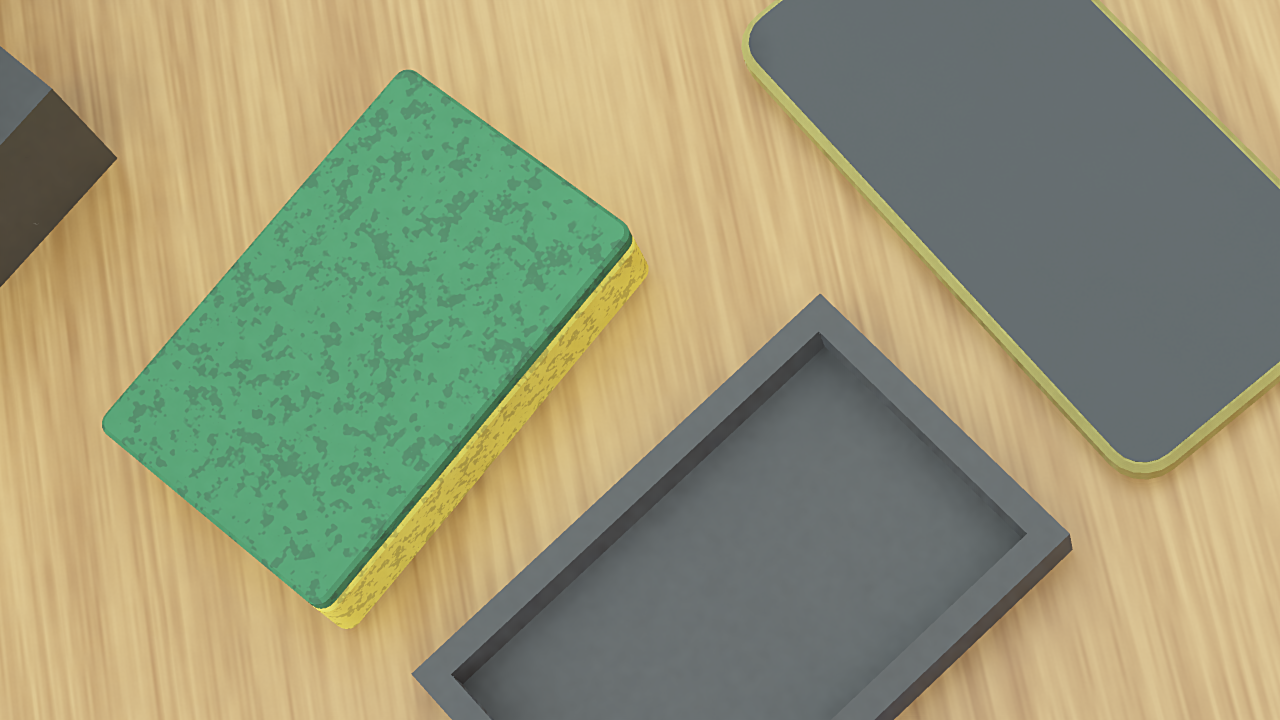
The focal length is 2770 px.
* **depth at the sponge located at (378, 346):** 638 mm.
* **distance from the tray located at (765, 558) to the sponge located at (378, 346):** 101 mm.
* **the tray located at (765, 558) camera depth:** 628 mm.
* **the spot at pixel (370, 300) depth value:** 642 mm.
* **depth of the spot at pixel (1207, 396):** 615 mm.
